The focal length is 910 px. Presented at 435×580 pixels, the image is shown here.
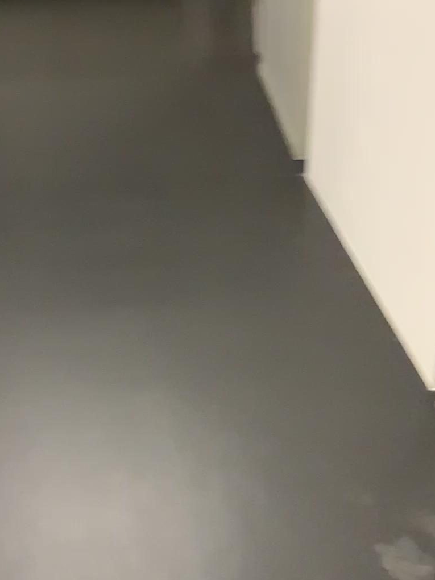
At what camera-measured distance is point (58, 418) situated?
2.15 metres

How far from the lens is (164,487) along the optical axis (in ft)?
6.37

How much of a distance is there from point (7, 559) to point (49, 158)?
6.58 feet

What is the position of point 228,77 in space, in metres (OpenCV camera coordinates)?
(0.05, -0.96, 4.21)

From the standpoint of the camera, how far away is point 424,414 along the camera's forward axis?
7.09 feet

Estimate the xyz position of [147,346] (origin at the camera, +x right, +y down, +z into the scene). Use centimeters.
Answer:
(-18, 15, 240)

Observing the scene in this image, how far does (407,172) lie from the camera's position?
2.42 meters

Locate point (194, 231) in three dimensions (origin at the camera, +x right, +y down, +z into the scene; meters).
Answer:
(-0.07, -0.19, 2.96)

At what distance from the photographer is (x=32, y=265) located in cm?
279

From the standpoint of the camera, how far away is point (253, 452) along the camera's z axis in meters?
2.03

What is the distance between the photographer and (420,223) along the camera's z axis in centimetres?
234

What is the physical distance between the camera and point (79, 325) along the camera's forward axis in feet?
8.21

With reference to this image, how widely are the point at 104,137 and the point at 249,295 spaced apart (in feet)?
4.30

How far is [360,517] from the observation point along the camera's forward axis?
186 centimetres
